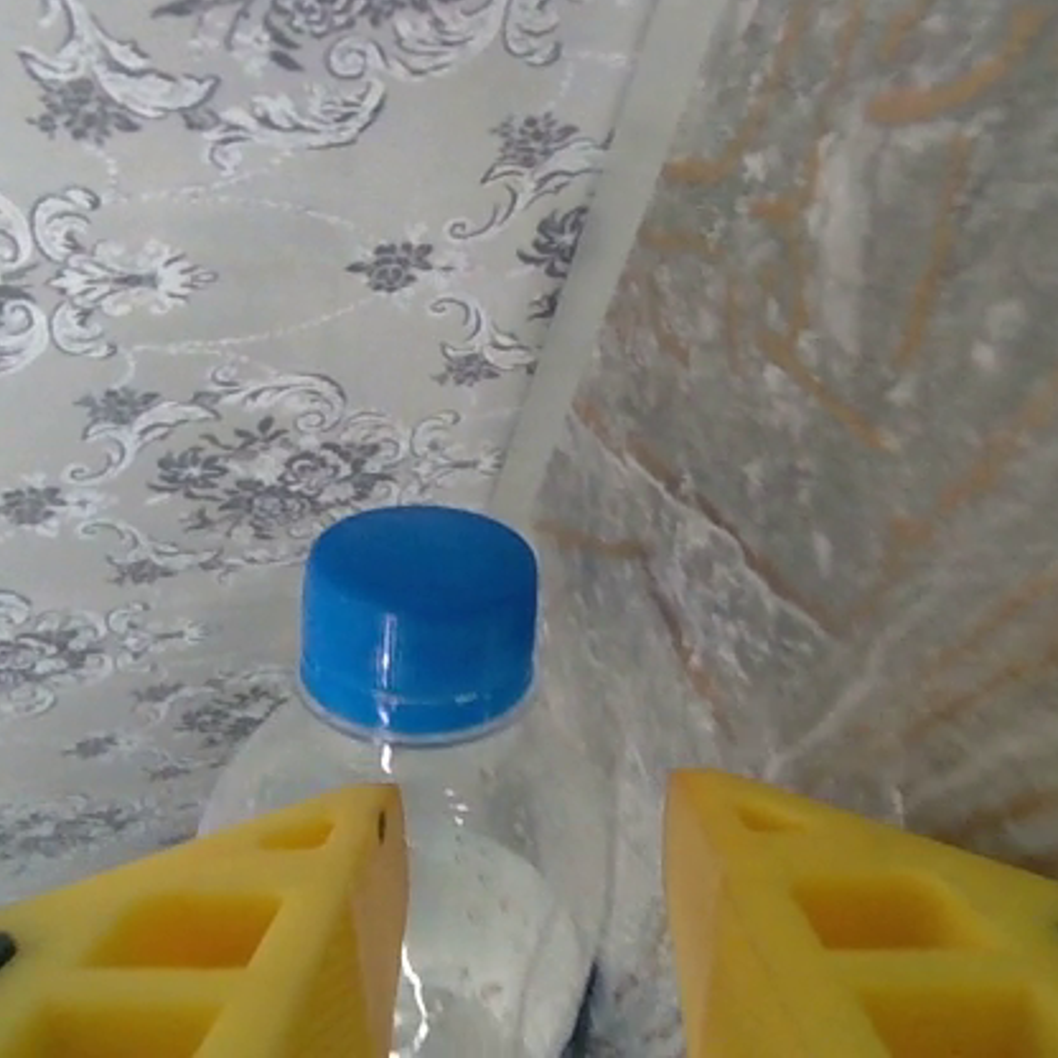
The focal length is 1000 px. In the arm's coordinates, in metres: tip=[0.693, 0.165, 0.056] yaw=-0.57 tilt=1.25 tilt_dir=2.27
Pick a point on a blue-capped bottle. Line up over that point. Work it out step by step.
Blue-capped bottle: at (418, 624)
Spot straight below the gripper: (782, 775)
Error right in the picture: about -0.011 m
Error up in the picture: about 0.018 m
Picture right, in the arm's axes = (cos(yaw), sin(yaw)) = (cos(-0.57), sin(-0.57)) = (0.842, -0.540)
Picture up, in the arm's axes = (-sin(yaw), cos(yaw)) = (0.540, 0.842)
Move = error right * picture right + error up * picture up = -0.011 * (0.842, -0.540) + 0.018 * (0.540, 0.842) = (0.000, 0.021) m
New position = tip + move = (0.693, 0.165) + (0.000, 0.021) = (0.693, 0.186) m
Length of the move = sqrt(0.000^2 + 0.021^2) = 0.021 m
Already lined up (within 0.02 m)? 0.021 >= 0.02, so no
